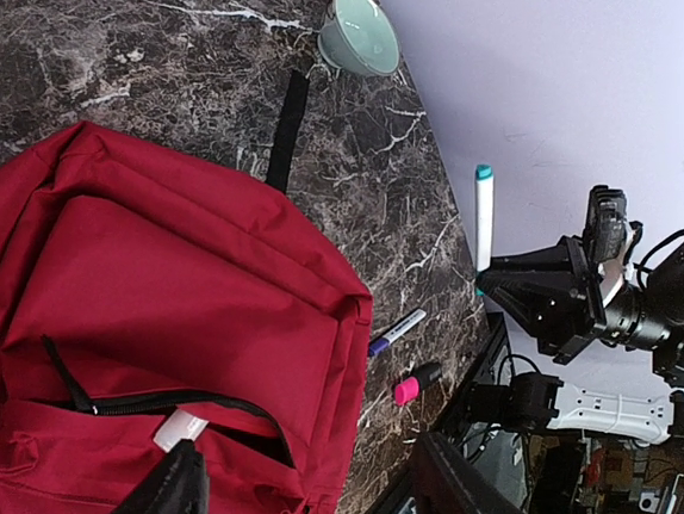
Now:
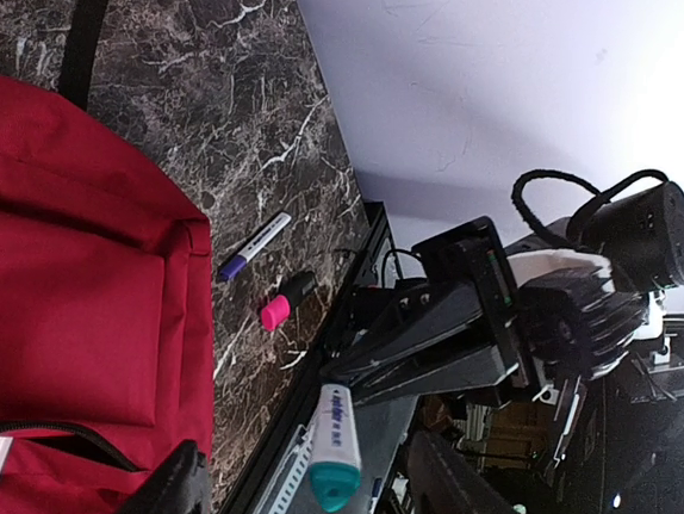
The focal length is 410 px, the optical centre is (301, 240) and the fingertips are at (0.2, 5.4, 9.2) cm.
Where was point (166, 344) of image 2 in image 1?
[328, 387]
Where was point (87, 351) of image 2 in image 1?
[275, 375]
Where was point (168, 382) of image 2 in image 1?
[324, 417]
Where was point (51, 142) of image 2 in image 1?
[273, 224]
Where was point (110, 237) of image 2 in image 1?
[301, 299]
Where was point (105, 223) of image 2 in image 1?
[298, 288]
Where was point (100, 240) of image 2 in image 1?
[295, 299]
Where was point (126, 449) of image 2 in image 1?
[292, 450]
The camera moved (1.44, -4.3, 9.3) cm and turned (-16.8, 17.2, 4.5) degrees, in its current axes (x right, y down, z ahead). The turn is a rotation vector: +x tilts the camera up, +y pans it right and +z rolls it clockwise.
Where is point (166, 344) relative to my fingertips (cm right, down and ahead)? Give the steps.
In image 1: (328, 387)
Lens distortion: small
Corrected for the turn = (328, 387) rotated by (16.8, -17.2, -4.5) degrees = (211, 264)
Parallax in y = 264 − 344 = -80 px
Pixels from centre = 264 − 240 = 24 px
Depth = (focal length × move down − pixels from centre × move ahead) / parallax = (410 × (-4.3) − 24 × 9.3) / (-80) = (-1763 − 223.2) / (-80) = -1986.2 / (-80) = 24.8 cm
Right of the camera ≈ -8.7 cm
Down from the camera ≈ 6.7 cm
Offset = (right, down, depth) − fingertips = (-8.7, 6.7, 24.8) − (0.2, 5.4, 9.2) = (-8.9, 1.3, 15.6) cm
Between the fingers? no
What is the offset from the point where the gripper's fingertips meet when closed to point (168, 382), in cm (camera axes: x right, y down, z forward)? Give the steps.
In image 1: (324, 417)
Lens distortion: noticeable, but triangulation still works here
Corrected for the turn = (324, 417) rotated by (16.8, -17.2, -4.5) degrees = (210, 291)
Parallax in y = 291 − 382 = -91 px
Pixels from centre = 291 − 240 = 51 px
Depth = (focal length × move down − pixels from centre × move ahead) / parallax = (410 × (-4.3) − 51 × 9.3) / (-91) = (-1763 − 474.3) / (-91) = -2237.3 / (-91) = 24.6 cm
Right of the camera ≈ -8.6 cm
Down from the camera ≈ 9.2 cm
Offset = (right, down, depth) − fingertips = (-8.6, 9.2, 24.6) − (0.2, 5.4, 9.2) = (-8.8, 3.8, 15.4) cm
Between the fingers? no
